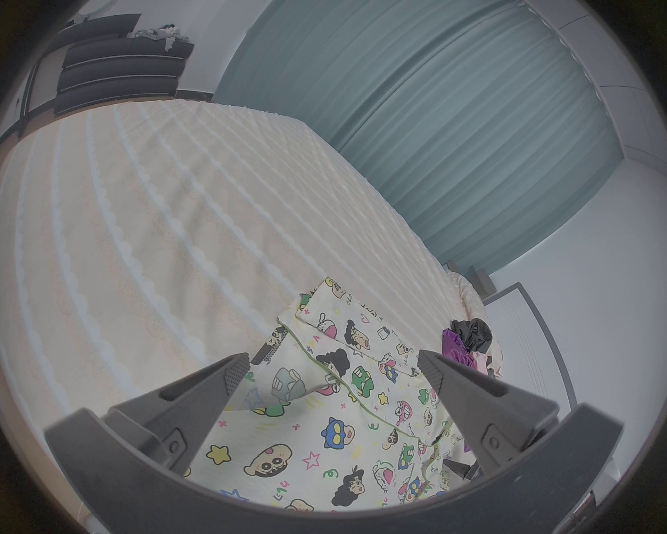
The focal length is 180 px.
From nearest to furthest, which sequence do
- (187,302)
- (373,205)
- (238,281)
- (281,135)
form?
1. (187,302)
2. (238,281)
3. (281,135)
4. (373,205)

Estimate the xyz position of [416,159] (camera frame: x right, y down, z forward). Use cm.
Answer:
(61.6, -79.0, 112.6)

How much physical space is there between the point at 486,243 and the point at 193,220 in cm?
191.3

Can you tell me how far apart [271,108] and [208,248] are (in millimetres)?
1715

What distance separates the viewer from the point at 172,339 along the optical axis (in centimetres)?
13.7

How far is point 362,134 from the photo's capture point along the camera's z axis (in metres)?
1.152

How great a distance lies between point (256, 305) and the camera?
223mm

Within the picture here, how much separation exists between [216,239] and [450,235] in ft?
5.247

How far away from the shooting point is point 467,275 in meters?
1.498

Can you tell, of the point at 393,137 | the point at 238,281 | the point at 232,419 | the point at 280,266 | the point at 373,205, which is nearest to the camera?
the point at 232,419

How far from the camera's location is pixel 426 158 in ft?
3.597

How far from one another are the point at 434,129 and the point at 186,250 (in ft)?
4.987

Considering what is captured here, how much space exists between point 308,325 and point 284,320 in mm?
39

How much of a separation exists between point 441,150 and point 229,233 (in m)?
1.449

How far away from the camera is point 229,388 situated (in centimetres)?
7.6

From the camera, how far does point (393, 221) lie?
2.920ft

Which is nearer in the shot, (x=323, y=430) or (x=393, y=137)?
(x=323, y=430)

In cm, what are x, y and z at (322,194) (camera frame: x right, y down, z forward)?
(-3.2, -22.0, 52.5)

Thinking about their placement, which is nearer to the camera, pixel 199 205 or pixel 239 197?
pixel 199 205

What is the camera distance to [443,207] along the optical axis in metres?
1.232

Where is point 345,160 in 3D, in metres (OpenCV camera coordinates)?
(0.081, -0.655, 1.014)

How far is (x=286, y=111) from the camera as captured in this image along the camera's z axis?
119.5 centimetres

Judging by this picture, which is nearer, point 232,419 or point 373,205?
point 232,419
